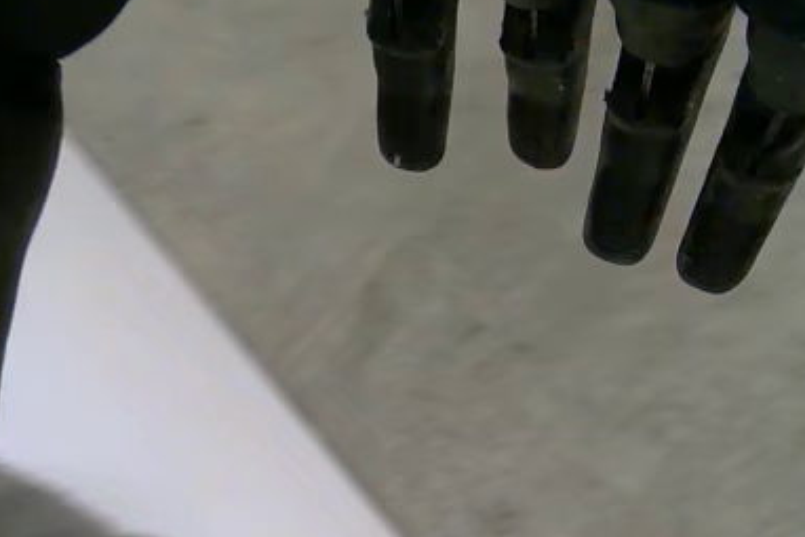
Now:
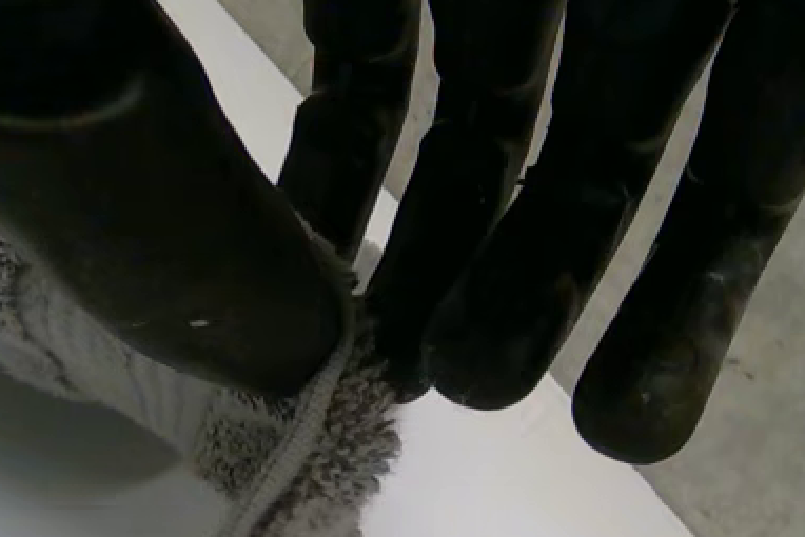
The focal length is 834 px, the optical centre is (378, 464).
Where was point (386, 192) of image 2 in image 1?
[367, 505]
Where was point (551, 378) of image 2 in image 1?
out of view
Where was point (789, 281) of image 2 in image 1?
out of view
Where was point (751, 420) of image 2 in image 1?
out of view
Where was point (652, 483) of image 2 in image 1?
out of view
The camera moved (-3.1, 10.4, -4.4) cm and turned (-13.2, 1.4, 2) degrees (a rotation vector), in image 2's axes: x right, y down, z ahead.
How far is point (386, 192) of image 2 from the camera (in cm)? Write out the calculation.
In image 1: (367, 505)
Lens distortion: small
With the camera's turn undone = (367, 505) rotated by (13.2, -1.4, -2) degrees = (344, 312)
Disparity in y = 312 - 192 = 120 px
Pixels from centre = 312 - 464 = -152 px
Depth = (focal length * move down - pixels from centre * move ahead) / disparity = (834 * 10.4 - (-152) * (-4.4)) / 120 = (8673.6 - 668.8) / 120 = 8004.8 / 120 = 66.7 cm
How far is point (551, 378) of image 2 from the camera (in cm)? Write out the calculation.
In image 1: out of view, so can't triangulate
Estimated depth ≈ 64.7 cm
